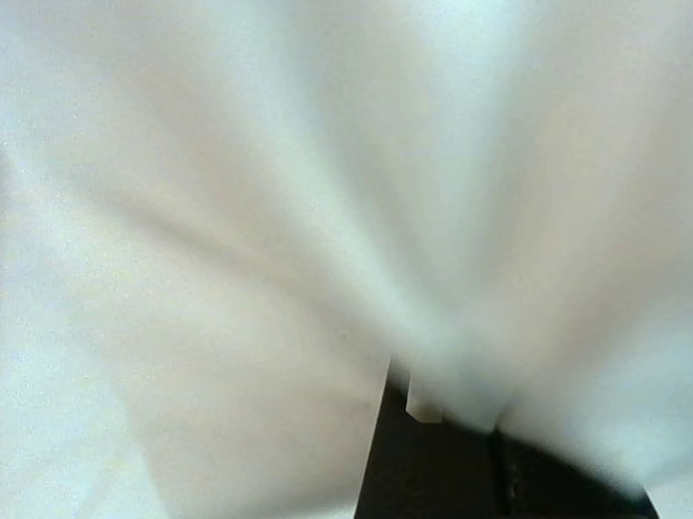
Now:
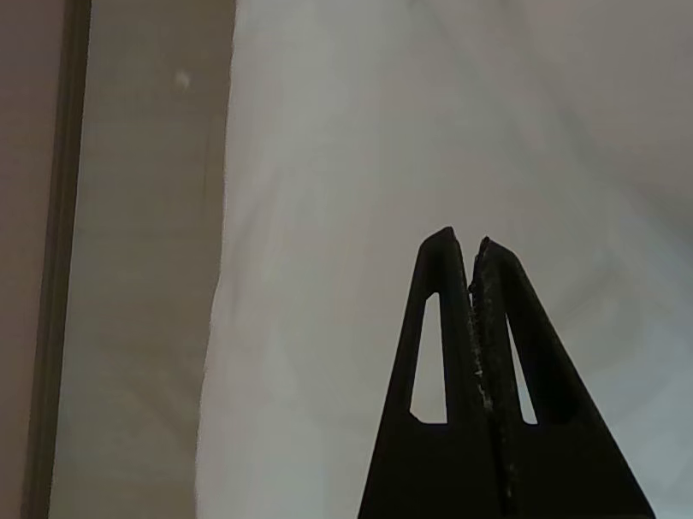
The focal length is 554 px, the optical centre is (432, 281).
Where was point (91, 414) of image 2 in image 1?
out of view
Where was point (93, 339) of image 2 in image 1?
out of view
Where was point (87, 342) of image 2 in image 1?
out of view
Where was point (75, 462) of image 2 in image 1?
out of view
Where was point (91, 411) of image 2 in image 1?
out of view
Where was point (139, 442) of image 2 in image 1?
out of view
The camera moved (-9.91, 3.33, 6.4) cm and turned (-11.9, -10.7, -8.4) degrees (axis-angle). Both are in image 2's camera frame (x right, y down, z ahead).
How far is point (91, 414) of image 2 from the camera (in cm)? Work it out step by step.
In image 1: out of view, so can't triangulate
Depth by eye ≈ 93.8 cm
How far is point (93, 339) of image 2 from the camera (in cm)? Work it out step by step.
In image 1: out of view, so can't triangulate
Depth by eye ≈ 93.2 cm
